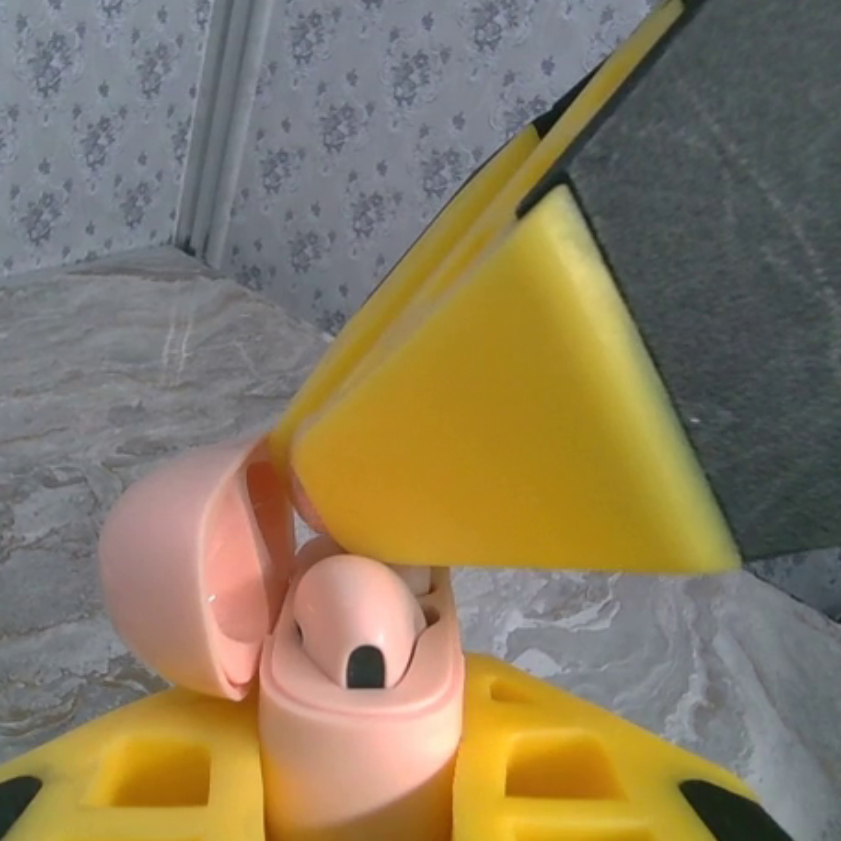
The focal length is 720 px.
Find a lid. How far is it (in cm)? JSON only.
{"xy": [190, 580], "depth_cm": 6.3}
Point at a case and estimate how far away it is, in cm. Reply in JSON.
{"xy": [356, 727], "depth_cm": 6.0}
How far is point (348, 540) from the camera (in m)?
0.071
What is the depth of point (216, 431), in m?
0.517
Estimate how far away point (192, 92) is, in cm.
72.8
